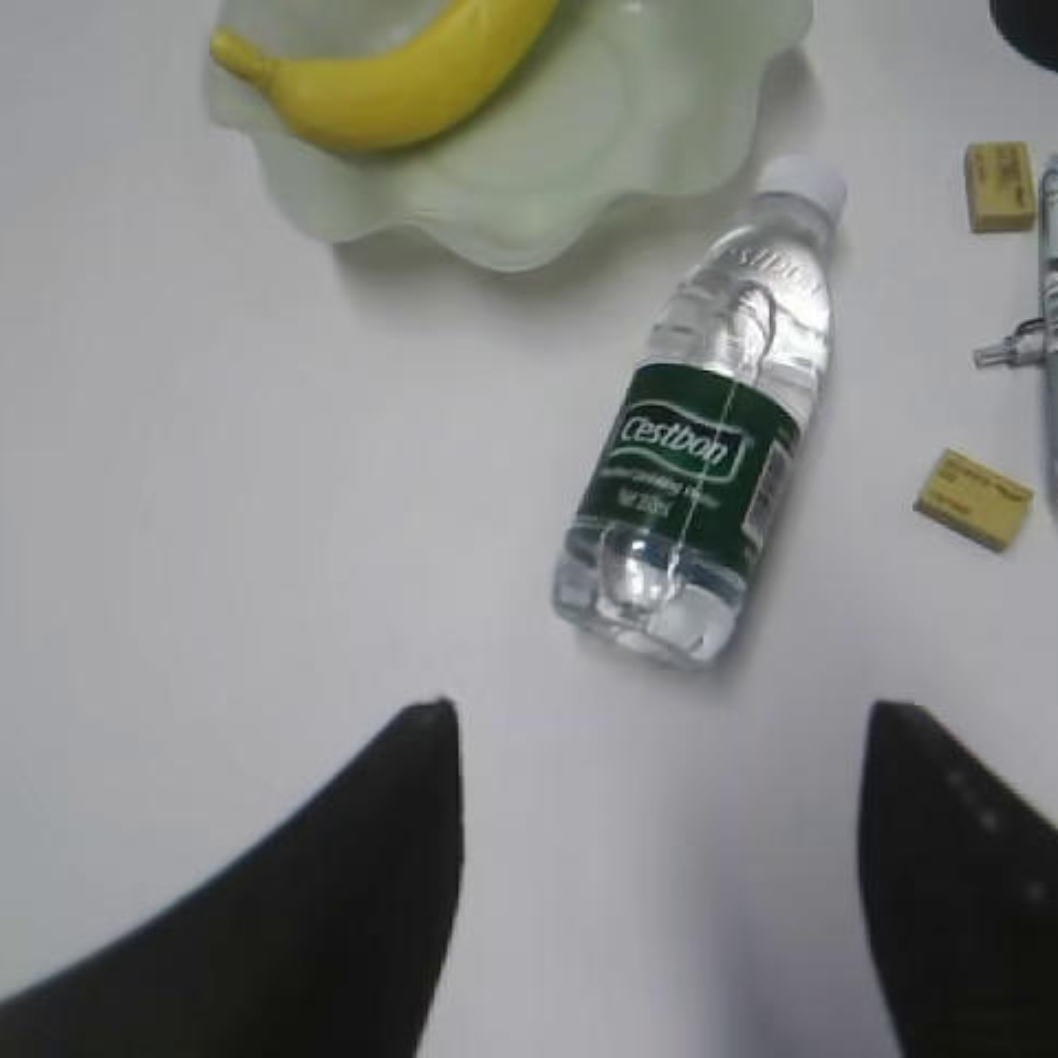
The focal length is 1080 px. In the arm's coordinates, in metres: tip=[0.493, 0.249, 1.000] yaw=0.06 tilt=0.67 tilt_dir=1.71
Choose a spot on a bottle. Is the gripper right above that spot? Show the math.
Bottle: at (699, 441)
Going straight down, the gripper lands at: (688, 820)
Error right in the picture ≈ 0.004 m
Error up in the picture ≈ 0.108 m
Picture right, in the arm's axes = (cos(yaw), sin(yaw)) = (cos(0.06), sin(0.06)) = (0.998, 0.060)
Picture up, in the arm's axes = (-sin(yaw), cos(yaw)) = (-0.060, 0.998)
Move = error right · picture right + error up · picture up = 0.004 · (0.998, 0.060) + 0.108 · (-0.060, 0.998) = (-0.002, 0.108) m
Goal = tip + move = (0.493, 0.249) + (-0.002, 0.108) = (0.491, 0.357) m
Length of the move = √((-0.002)² + 0.108²) = 0.108 m
Lined up (within 0.02 m)? 0.108 ≥ 0.02, so no
